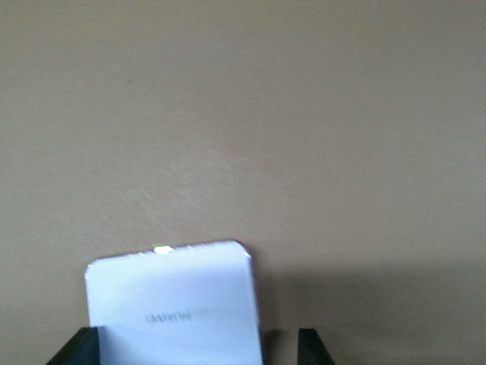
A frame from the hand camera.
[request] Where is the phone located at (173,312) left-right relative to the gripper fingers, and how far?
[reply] For the phone located at (173,312): 1.1 cm to the left.
